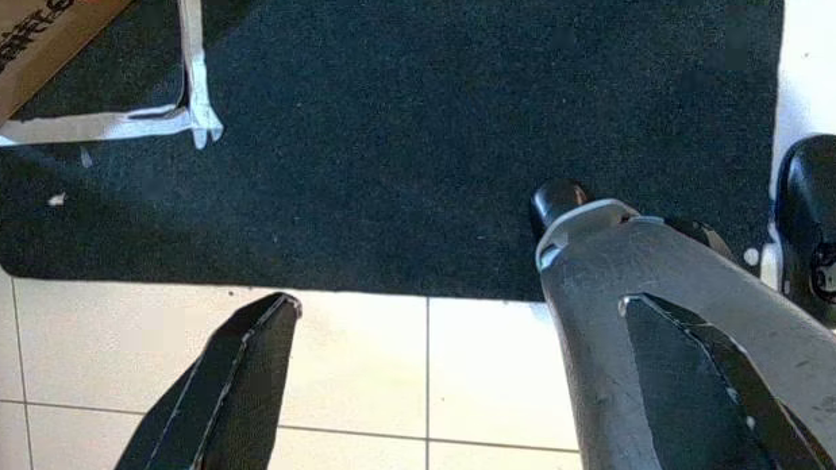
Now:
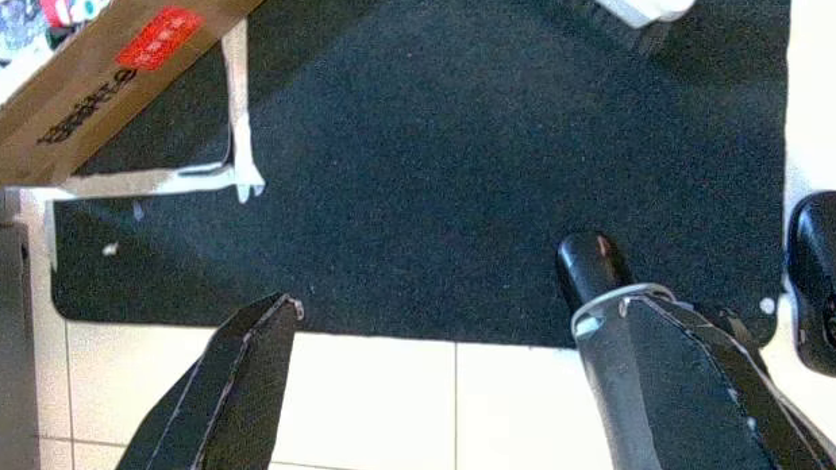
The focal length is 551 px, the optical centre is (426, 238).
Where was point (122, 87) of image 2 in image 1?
[58, 16]
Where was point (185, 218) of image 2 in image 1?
[138, 165]
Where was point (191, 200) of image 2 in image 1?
[143, 146]
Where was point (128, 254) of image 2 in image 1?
[77, 206]
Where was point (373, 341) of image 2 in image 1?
[341, 296]
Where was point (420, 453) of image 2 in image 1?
[391, 411]
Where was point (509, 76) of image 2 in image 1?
[486, 9]
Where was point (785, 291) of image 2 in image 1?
[771, 240]
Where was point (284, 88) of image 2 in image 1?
[242, 22]
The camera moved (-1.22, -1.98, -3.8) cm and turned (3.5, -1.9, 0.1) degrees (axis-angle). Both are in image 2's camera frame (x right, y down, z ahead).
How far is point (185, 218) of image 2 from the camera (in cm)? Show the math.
Same point in image 1: (138, 165)
Lens distortion: small
With the camera's turn undone = (138, 165) rotated by (-3.5, 1.9, -0.1) degrees = (162, 200)
Parallax in x = 162 - 185 = -23 px
Pixels from centre = 162 - 426 = -264 px
Depth = (focal length · move right - pixels from centre · move ahead) / parallax = (551 · (-1.22) - (-264) · (-3.8)) / (-23) = (-672.22 - 1003.2) / (-23) = -1675.42 / (-23) = 72.8 cm
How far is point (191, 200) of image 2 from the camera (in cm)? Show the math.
Same point in image 1: (143, 146)
Lens distortion: small
With the camera's turn undone = (143, 146) rotated by (-3.5, 1.9, -0.1) degrees = (168, 182)
Parallax in x = 168 - 191 = -23 px
Pixels from centre = 168 - 426 = -258 px
Depth = (focal length · move right - pixels from centre · move ahead) / parallax = (551 · (-1.22) - (-258) · (-3.8)) / (-23) = (-672.22 - 980.4) / (-23) = -1652.62 / (-23) = 71.9 cm
